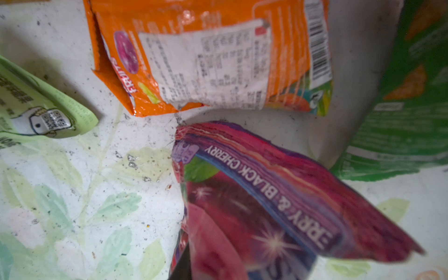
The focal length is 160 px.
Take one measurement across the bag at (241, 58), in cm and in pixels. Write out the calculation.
Actual span ~ 12.6 cm
Opposite edges: (94, 58), (330, 58)
Span in pixels = 330 - 94 = 236 px
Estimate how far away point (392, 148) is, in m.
0.076
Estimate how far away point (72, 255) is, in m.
0.148
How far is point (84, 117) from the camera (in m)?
0.119
